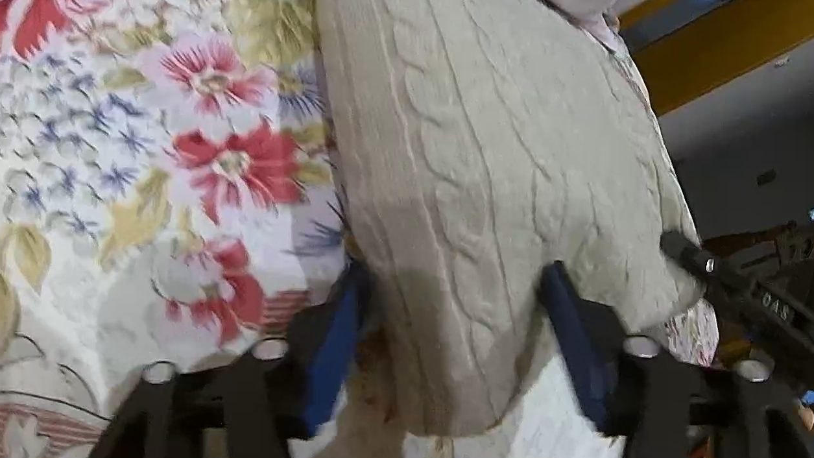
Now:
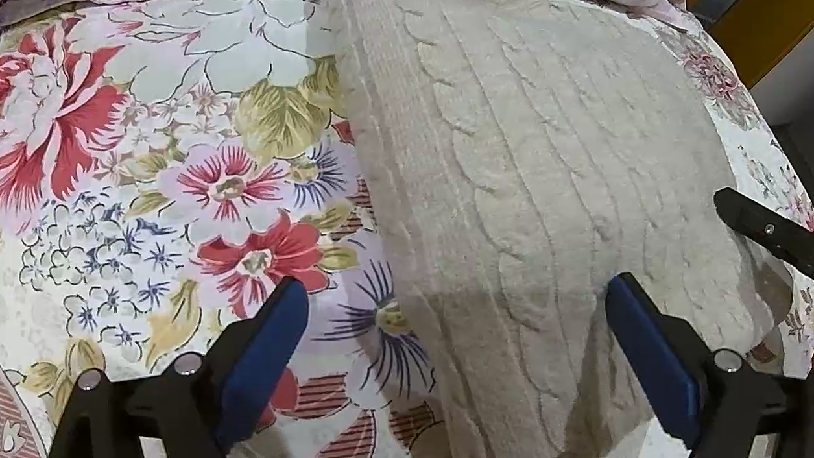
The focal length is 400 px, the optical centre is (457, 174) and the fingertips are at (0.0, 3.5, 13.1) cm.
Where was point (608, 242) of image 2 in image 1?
[542, 214]
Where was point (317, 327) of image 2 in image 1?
[287, 239]
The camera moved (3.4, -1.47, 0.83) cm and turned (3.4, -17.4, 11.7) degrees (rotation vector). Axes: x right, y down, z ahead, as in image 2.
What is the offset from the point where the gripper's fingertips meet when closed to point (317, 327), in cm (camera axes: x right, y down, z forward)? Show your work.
Match in image 1: (287, 239)
Lens distortion: large, but it mostly cancels out here
With the camera's turn undone = (287, 239) rotated by (-3.4, 17.4, -11.7) degrees = (433, 278)
Shift in x = 433 - 317 = 116 px
Pixels from centre = 433 - 457 = -24 px
Depth = (focal length · move right - pixels from centre · move ahead) / shift = (400 · 3.4 - (-24) · 0.83) / 116 = (1360 - (-19.92)) / 116 = 1379.92 / 116 = 11.9 cm
Right of the camera ≈ -4.6 cm
Down from the camera ≈ 5.0 cm
Offset = (right, down, depth) - fingertips = (-4.6, 5.0, 11.9) - (0.0, 3.5, 13.1) = (-4.6, 1.5, -1.2) cm
Between the fingers? maybe
